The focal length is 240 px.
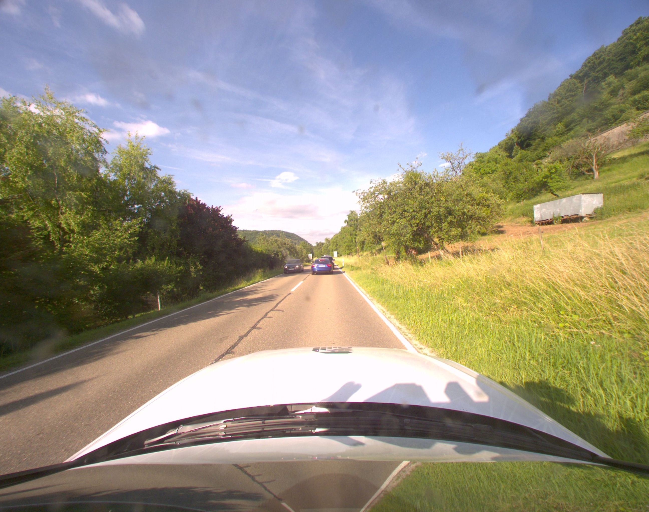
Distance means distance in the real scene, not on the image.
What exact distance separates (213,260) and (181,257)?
2097 millimetres

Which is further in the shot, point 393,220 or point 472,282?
point 393,220

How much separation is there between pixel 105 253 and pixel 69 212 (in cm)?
399

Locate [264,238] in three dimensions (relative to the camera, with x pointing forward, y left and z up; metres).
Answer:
(44.85, 11.91, 3.02)

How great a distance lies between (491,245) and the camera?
2258cm

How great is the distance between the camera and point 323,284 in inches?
525

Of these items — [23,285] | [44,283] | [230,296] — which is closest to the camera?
[23,285]

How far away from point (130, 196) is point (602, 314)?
17.7 m

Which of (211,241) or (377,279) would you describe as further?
(211,241)

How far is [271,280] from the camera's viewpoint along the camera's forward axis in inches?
665

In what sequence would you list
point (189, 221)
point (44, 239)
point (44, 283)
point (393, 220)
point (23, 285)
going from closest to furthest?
point (23, 285) < point (44, 239) < point (44, 283) < point (393, 220) < point (189, 221)

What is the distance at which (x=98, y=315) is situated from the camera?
28.9 ft

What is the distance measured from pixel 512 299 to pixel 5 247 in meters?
12.0

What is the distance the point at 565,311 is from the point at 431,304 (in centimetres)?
277

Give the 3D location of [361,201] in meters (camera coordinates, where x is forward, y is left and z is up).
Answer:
(14.83, -1.96, 3.18)

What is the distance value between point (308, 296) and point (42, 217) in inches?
500

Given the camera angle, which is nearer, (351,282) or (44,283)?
(44,283)

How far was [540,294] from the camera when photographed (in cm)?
471

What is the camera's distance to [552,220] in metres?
25.0

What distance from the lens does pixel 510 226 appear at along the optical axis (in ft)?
97.5

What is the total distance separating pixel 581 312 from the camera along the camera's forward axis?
3.59 m

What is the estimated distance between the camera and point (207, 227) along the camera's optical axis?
19.0 meters

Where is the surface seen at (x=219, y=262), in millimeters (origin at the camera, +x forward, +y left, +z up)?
(18664, 8450, -636)
